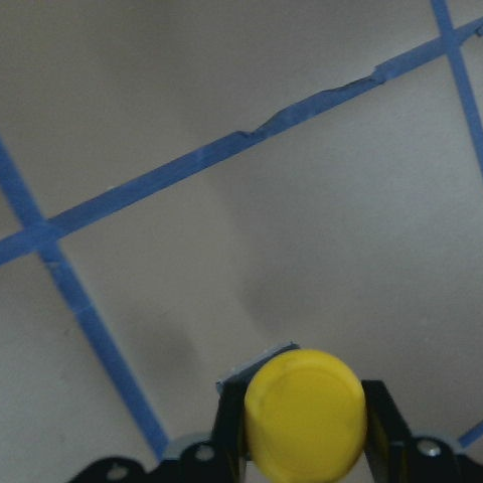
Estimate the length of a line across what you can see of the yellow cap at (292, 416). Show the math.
Actual size ~ 3.7 cm
Endpoints: (246, 416), (365, 416)
Size in pixels = 365 - 246 = 119 px
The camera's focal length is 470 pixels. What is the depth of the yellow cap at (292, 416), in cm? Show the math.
Distance = focal length * actual size / size in pixels = 470 * 3.7 / 119 = 14.6 cm
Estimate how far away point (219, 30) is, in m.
0.222
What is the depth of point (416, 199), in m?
0.270
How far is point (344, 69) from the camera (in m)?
0.245
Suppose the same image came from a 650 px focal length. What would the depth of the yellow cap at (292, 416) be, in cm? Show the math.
Distance = focal length * actual size / size in pixels = 650 * 3.7 / 119 = 20.2 cm
